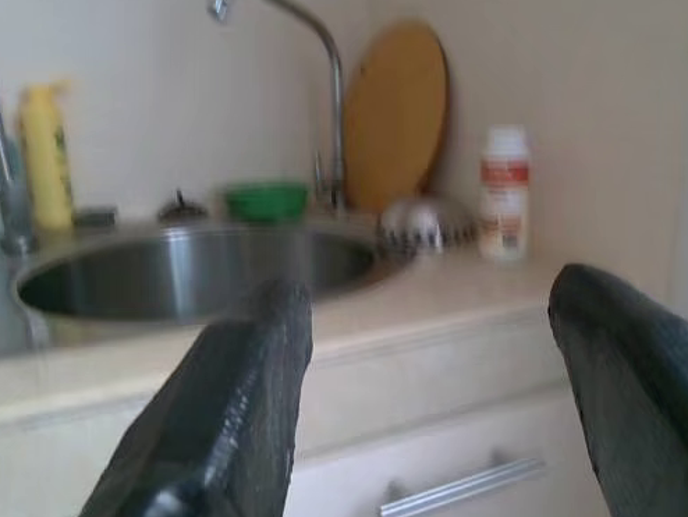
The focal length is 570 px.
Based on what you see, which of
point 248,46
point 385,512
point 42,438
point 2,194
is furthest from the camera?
point 248,46

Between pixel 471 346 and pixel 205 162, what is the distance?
1.985 ft

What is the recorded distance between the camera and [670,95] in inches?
16.58

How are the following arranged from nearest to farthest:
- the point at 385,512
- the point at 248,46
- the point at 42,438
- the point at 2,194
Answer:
1. the point at 42,438
2. the point at 385,512
3. the point at 2,194
4. the point at 248,46

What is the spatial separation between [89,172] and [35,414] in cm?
59.3

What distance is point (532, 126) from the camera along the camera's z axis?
58.3 cm

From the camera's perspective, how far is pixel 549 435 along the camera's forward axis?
1.514ft

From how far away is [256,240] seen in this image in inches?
31.61

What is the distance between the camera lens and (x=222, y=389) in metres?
0.064

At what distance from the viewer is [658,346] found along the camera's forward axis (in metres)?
0.066

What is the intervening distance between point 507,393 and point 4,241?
617 millimetres

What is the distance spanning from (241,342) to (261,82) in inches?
34.43

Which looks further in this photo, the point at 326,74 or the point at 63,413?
the point at 326,74

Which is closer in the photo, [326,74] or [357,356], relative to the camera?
[357,356]

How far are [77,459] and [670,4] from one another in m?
0.517

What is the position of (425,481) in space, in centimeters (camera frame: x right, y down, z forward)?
(6.2, 17.0, 42.7)

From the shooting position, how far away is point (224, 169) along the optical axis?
0.901 meters

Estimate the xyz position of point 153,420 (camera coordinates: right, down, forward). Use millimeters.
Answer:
(-21, 18, 63)

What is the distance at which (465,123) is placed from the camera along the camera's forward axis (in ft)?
2.292

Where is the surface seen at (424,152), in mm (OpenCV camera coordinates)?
(107, -141, 740)

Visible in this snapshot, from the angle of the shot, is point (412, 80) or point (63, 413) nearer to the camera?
point (63, 413)

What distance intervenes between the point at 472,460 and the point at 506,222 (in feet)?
0.747

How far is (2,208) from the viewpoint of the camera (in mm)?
701
